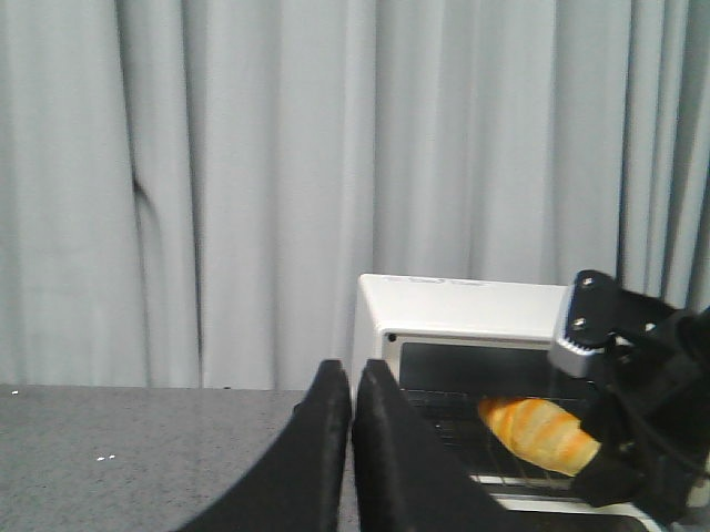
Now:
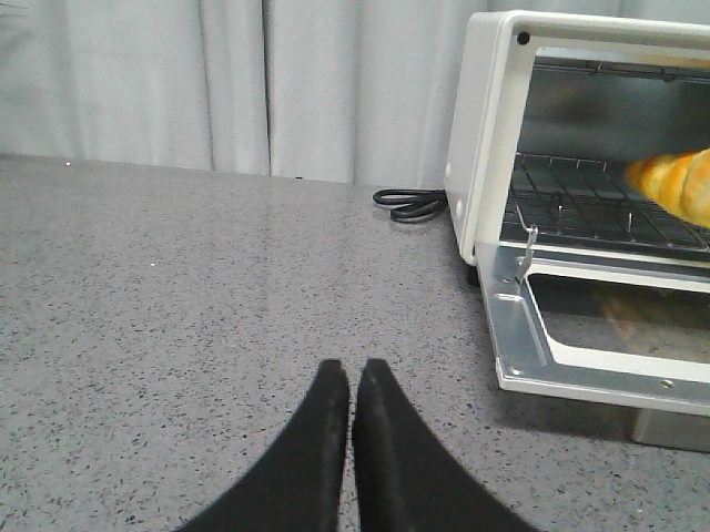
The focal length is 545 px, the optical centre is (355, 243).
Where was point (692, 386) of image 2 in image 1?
out of view
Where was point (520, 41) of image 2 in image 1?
[390, 339]
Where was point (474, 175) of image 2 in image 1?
hidden
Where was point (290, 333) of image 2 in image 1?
out of view
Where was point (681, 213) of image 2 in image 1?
[513, 451]
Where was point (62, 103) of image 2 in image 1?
[11, 335]
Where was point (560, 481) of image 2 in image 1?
out of view
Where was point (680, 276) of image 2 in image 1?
[518, 498]
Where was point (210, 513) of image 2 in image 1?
on the gripper
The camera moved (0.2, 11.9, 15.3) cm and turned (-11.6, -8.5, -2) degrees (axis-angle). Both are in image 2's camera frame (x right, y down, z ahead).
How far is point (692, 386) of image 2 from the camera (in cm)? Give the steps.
Same point in image 1: out of view, so can't triangulate
Depth by eye ≈ 26.4 cm
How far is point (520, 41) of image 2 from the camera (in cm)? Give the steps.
Same point in image 1: (390, 339)
Lens distortion: small
Without the rotation = (390, 339) rotated by (11.6, 8.5, 2) degrees = (470, 231)
Disparity in y = 231 − 41 = 190 px
Pixels from centre = 231 − 243 = -12 px
Depth = (focal length × move down − pixels from centre × move ahead) / disparity = (545 × 11.9 − (-12) × 15.3) / 190 = (6485.5 − (-183.6)) / 190 = 6669.1 / 190 = 35.1 cm
